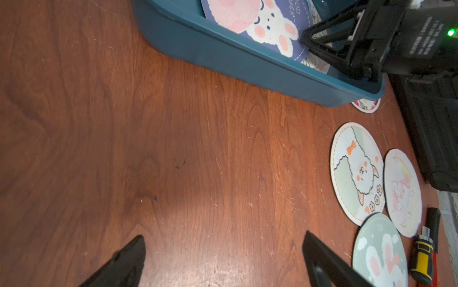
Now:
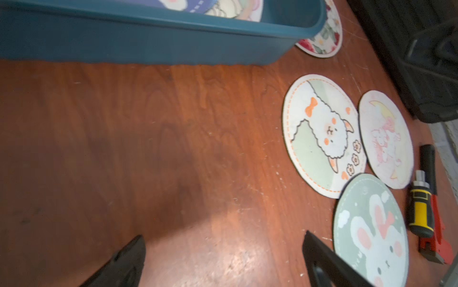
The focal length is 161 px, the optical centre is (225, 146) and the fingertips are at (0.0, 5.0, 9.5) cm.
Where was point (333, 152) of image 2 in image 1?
[362, 188]
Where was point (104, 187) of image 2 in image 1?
[220, 160]
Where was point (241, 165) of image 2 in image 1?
[299, 175]
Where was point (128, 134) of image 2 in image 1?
[237, 130]
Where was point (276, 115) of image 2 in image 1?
[326, 146]
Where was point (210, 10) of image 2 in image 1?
[302, 60]
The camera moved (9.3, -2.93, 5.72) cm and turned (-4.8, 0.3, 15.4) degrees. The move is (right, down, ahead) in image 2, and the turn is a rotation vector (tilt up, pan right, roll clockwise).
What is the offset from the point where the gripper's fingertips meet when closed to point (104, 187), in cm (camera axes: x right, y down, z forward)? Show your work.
Same point in image 1: (220, 160)
Lens distortion: small
Without the rotation = (220, 160) rotated by (4.8, -0.3, -15.4) degrees = (221, 148)
Disparity in x = 221 − 104 = 117 px
Pixels from centre = 221 − 225 = -4 px
Depth = (focal length × move right − pixels from centre × move ahead) / disparity = (161 × 9.3 − (-4) × 5.72) / 117 = (1497.3 − (-22.88)) / 117 = 1520.18 / 117 = 13.0 cm
Right of the camera ≈ -9.8 cm
Down from the camera ≈ 3.0 cm
Offset = (right, down, depth) − fingertips = (-9.8, 3.0, 13.0) − (0.0, 5.0, 9.5) = (-9.8, -2.0, 3.5) cm
Would the fingertips close on that exact spot? no
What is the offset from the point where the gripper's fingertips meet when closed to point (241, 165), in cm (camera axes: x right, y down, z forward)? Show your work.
Same point in image 1: (299, 175)
Lens distortion: small
Without the rotation = (299, 175) rotated by (4.8, -0.3, -15.4) degrees = (301, 141)
Disparity in x = 301 − 241 = 60 px
Pixels from centre = 301 − 225 = 76 px
Depth = (focal length × move right − pixels from centre × move ahead) / disparity = (161 × 9.3 − 76 × 5.72) / 60 = (1497.3 − 434.72) / 60 = 1062.58 / 60 = 17.7 cm
Right of the camera ≈ 1.7 cm
Down from the camera ≈ 1.9 cm
Offset = (right, down, depth) − fingertips = (1.7, 1.9, 17.7) − (0.0, 5.0, 9.5) = (1.7, -3.1, 8.2) cm
Would the fingertips close on that exact spot? no
